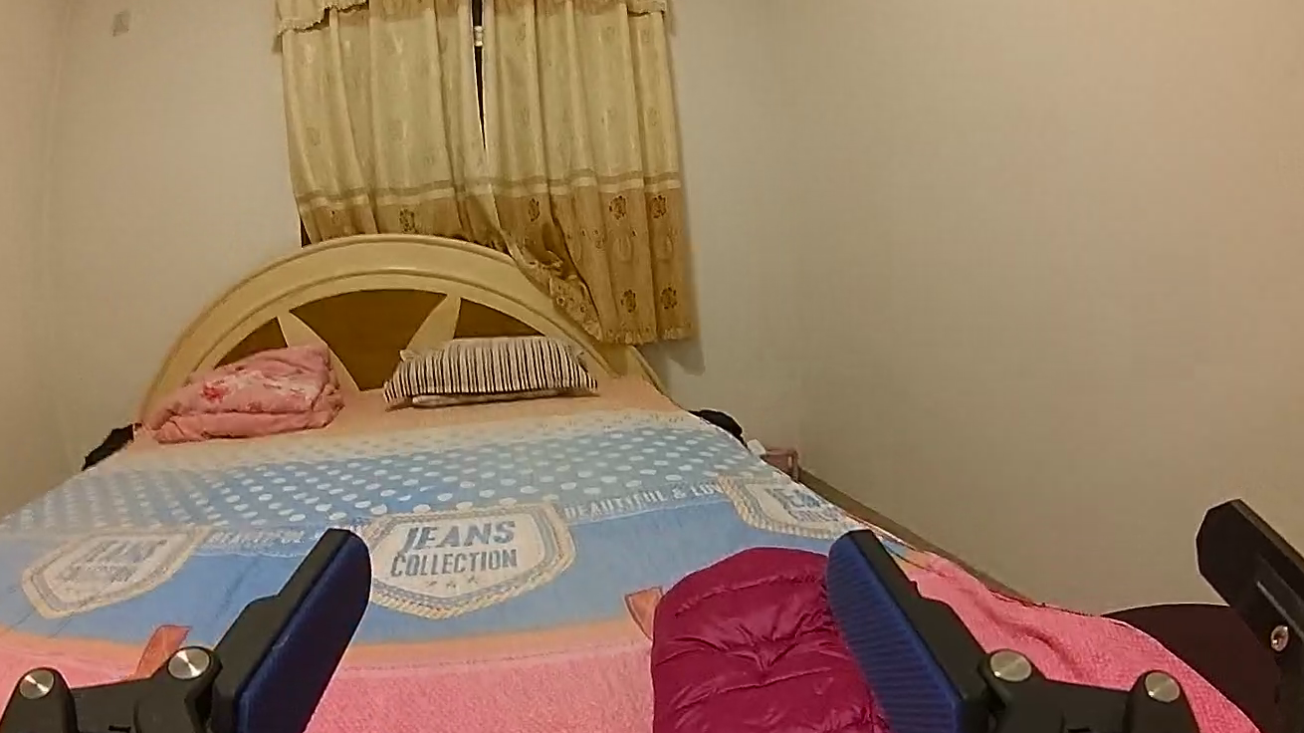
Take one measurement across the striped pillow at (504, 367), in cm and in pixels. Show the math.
True span ≈ 58.4 cm
Endpoints: (392, 377), (580, 361)
Span in the image = sqrt((580 - 392)^2 + (377 - 361)^2) = 189 px
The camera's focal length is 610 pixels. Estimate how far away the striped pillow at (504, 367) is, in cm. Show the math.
Distance = focal length * true span / span in the image = 610 * 58.4 / 189 = 188.5 cm
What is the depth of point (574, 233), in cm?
215.9
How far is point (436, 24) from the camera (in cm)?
197.0
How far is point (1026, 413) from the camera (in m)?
1.247
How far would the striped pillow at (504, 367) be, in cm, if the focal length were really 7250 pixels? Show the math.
Distance = focal length * true span / span in the image = 7250 * 58.4 / 189 = 2240.2 cm
